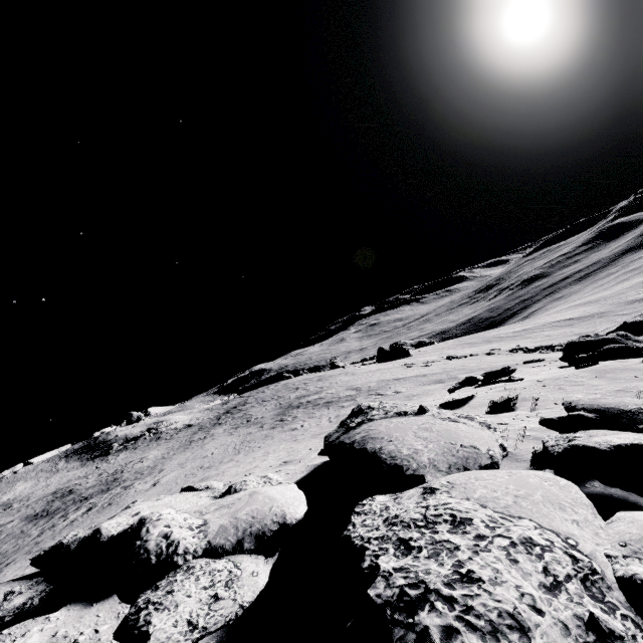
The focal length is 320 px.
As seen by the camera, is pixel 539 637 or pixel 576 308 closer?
pixel 539 637

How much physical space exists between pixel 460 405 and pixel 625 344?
20.7 feet

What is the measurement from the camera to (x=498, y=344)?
41.1m

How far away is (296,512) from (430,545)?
3.33 ft

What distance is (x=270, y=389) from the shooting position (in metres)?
56.1

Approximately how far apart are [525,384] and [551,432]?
4.49 metres

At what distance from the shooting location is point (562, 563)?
1.31 meters

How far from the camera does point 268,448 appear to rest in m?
14.9

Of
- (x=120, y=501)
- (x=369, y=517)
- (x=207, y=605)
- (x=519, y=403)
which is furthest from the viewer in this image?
(x=120, y=501)

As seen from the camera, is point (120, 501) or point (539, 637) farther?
point (120, 501)

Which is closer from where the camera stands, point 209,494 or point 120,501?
point 209,494

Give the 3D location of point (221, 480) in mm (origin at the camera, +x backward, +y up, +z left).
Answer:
(-10516, -5209, 3270)

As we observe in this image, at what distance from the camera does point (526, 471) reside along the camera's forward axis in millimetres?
2240

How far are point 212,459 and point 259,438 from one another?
2.81m

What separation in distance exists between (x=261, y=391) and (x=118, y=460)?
23693mm

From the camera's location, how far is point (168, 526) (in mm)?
1971

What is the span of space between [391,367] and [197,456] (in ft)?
75.0

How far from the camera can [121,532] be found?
2.11m

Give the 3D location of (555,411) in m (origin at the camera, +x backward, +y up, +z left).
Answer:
(-5.93, -1.66, -4.31)

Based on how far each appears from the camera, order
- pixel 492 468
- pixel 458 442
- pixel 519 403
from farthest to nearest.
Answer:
pixel 519 403 > pixel 458 442 > pixel 492 468

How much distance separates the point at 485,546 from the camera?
134 centimetres

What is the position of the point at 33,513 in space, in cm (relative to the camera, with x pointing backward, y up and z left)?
(-2891, -1730, 2588)

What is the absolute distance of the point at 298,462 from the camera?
280 inches
